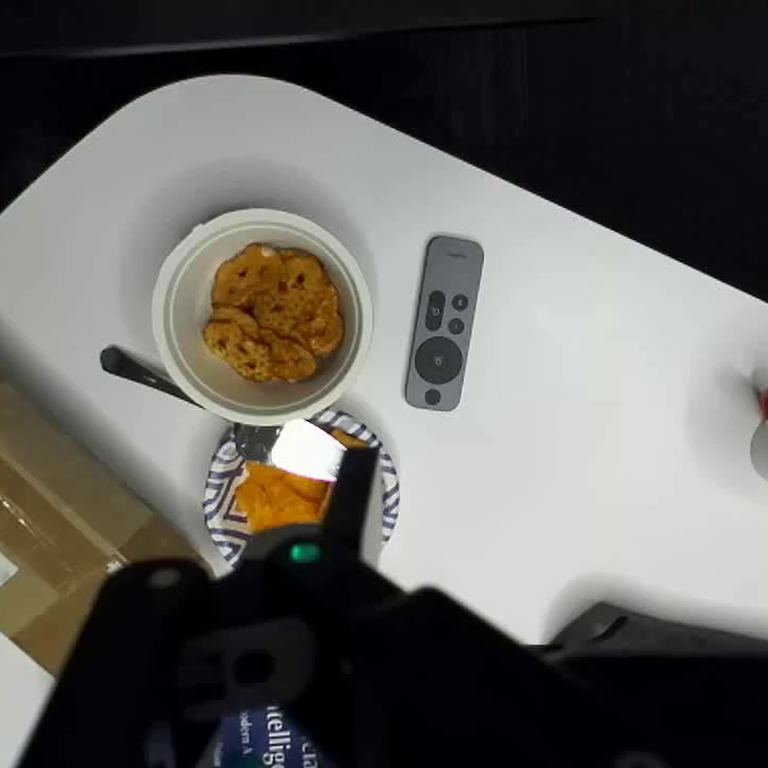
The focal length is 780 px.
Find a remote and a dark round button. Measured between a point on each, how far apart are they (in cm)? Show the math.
Remote: pixel (450, 281), depth ≈ 63.0 cm
Dark round button: pixel (436, 355), depth ≈ 63.9 cm
Offset in the image plane ≈ 6.1 cm
Depth offset = 63.9 - 63.0 = 0.9 cm
Straight-line distance = √(offset in the image plane² + depth offset²) = √(6.1² + 0.9²) = 6.2 cm
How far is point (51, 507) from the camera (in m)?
0.55
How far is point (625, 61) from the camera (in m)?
1.38
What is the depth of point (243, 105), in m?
0.59
